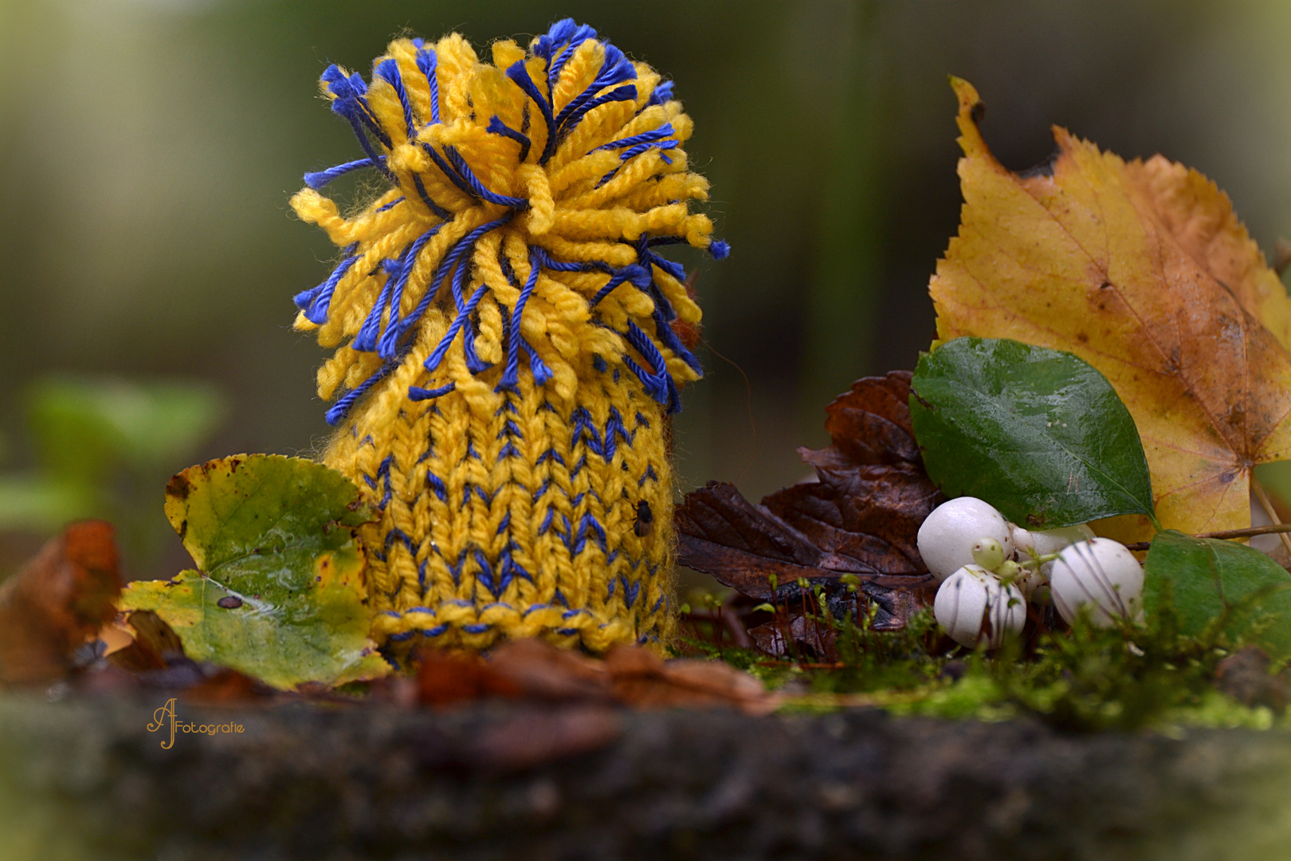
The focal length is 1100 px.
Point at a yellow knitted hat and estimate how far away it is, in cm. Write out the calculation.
Position in the image: (509, 336)
Edges: (509, 41), (514, 635)
Size in pixels = √((514 - 509)² + (635 - 41)²) = 594 px
True size ≈ 8.7 cm
Depth = focal length × true size / size in pixels = 1100 × 8.7 / 594 = 16.1 cm
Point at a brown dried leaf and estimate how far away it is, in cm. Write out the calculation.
Position in the image: (586, 678)
Edges: (418, 670), (772, 698)
Size in pixels = √((772 - 418)² + (698 - 670)²) = 355 px
True size ≈ 3.7 cm
Depth = focal length × true size / size in pixels = 1100 × 3.7 / 355 = 11.5 cm
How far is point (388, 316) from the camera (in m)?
0.162
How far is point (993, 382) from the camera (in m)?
0.166
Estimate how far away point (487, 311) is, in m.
0.160
